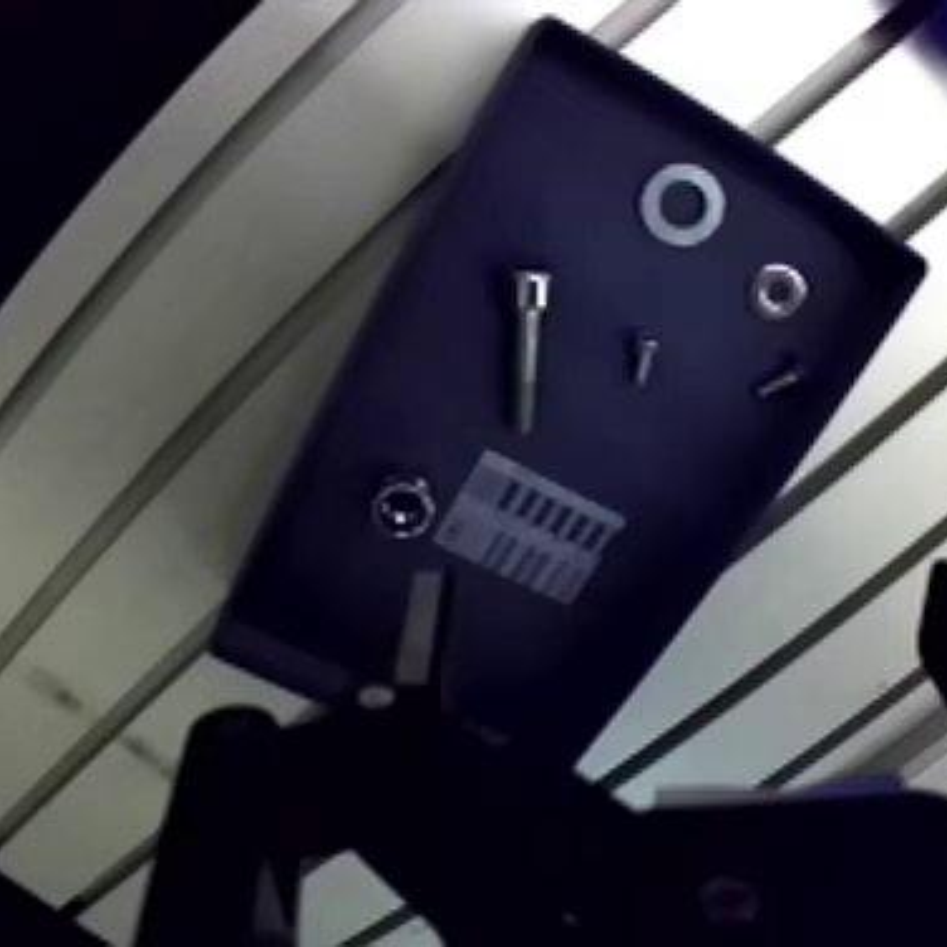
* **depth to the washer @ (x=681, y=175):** 254 mm
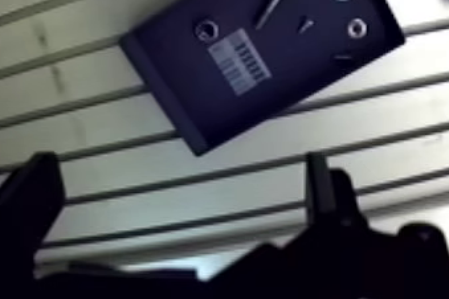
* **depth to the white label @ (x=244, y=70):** 444 mm
